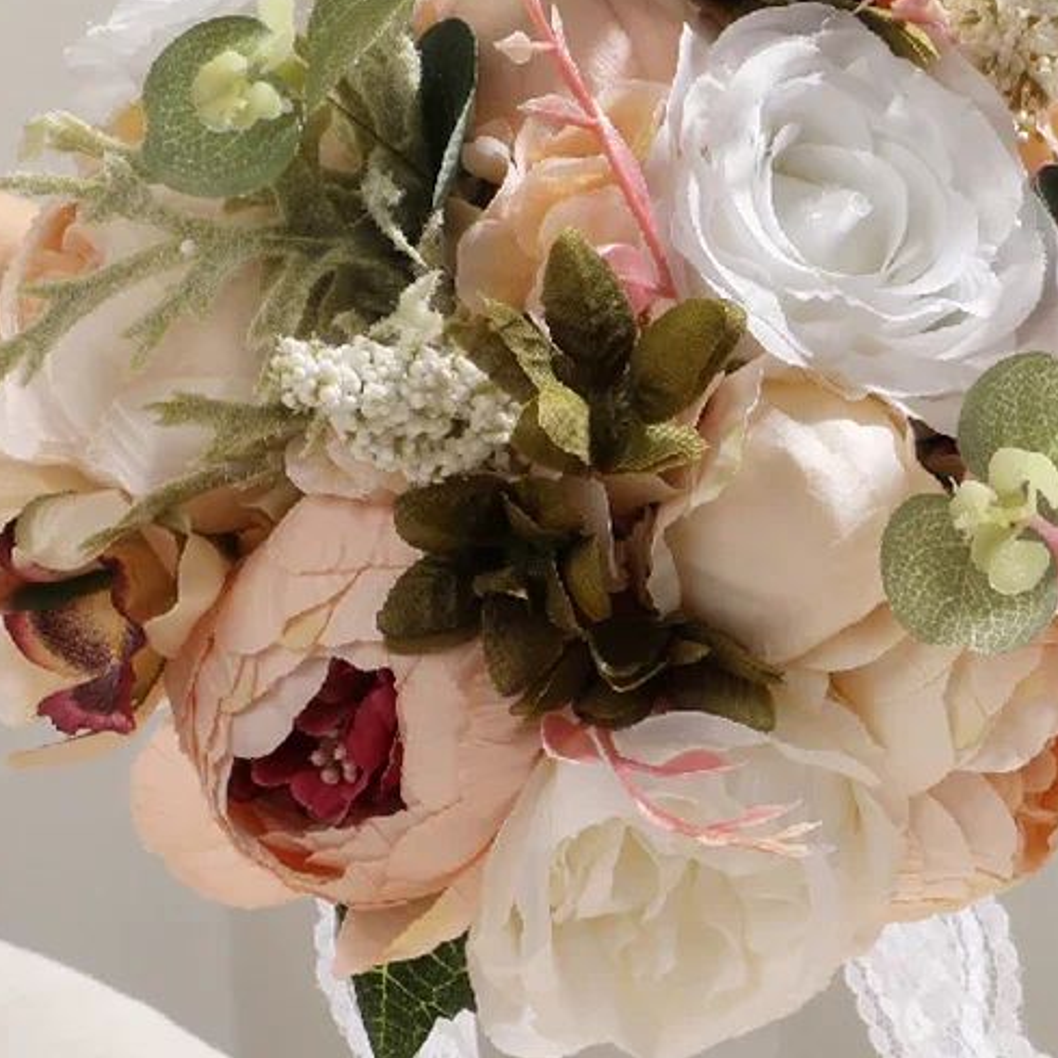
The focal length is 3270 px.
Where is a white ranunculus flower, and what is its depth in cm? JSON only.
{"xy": [682, 896], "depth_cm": 52.8}
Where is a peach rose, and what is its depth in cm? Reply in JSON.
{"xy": [334, 745], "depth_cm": 52.2}
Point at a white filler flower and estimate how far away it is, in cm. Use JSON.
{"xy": [860, 208], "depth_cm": 51.6}
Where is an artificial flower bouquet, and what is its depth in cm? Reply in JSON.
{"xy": [656, 371], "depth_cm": 49.8}
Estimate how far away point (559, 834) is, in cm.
51.0
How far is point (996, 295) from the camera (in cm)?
51.5
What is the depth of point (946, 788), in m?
0.535
